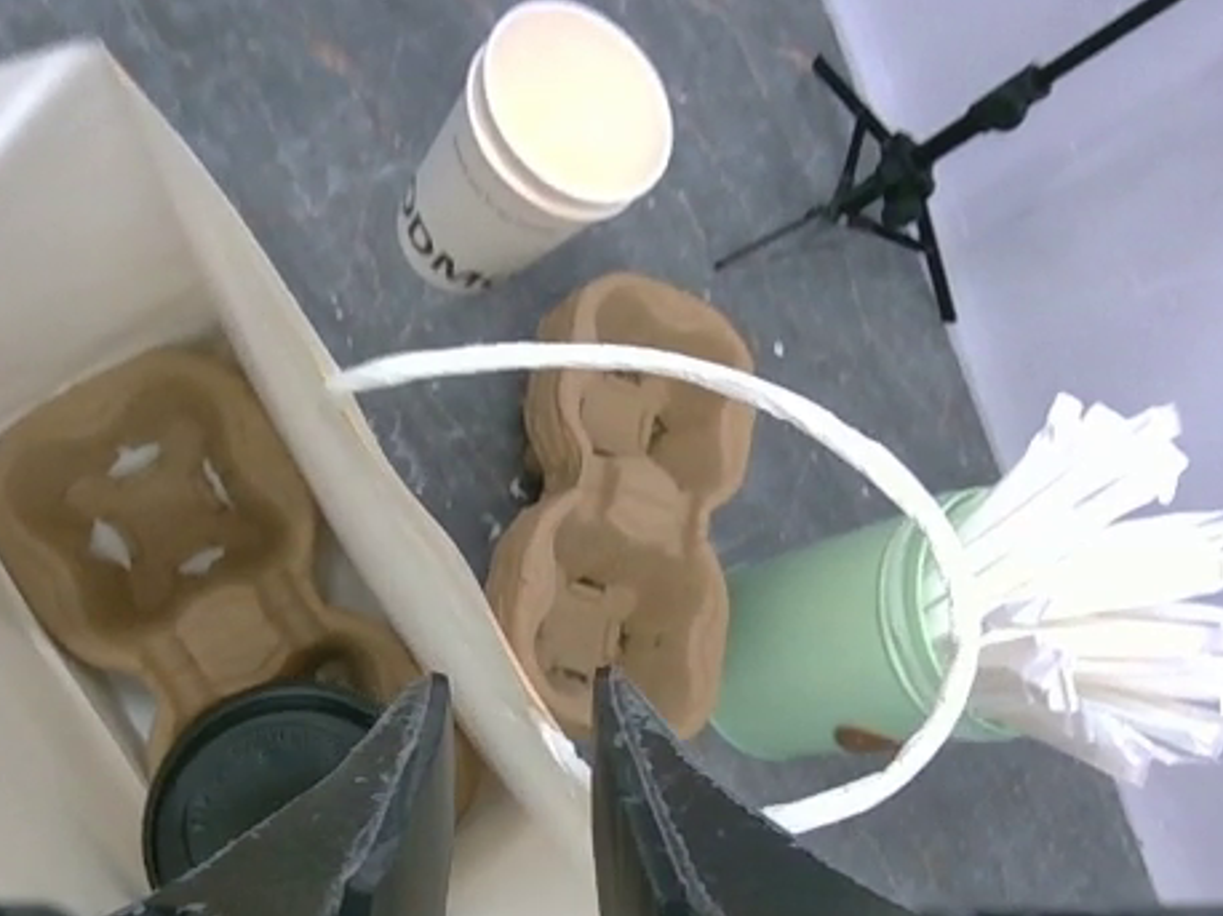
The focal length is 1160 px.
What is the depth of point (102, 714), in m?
0.390
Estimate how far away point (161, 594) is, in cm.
38.8
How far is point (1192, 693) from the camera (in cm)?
44.2
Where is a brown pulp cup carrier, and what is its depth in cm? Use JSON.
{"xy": [607, 588], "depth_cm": 54.0}
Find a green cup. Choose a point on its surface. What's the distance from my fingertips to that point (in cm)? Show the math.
Where the fingertips would meet: at (521, 703), depth ≈ 15.0 cm
Green cup: at (834, 668), depth ≈ 50.9 cm
Ahead = object depth - fingertip depth = 50.9 - 15.0 = 35.9 cm
Right of the fingertips ≈ 13.4 cm
Down from the fingertips ≈ 2.6 cm
Total distance = √(ahead² + right² + down²) = √(35.9² + 13.4² + 2.6²) = 38.4 cm
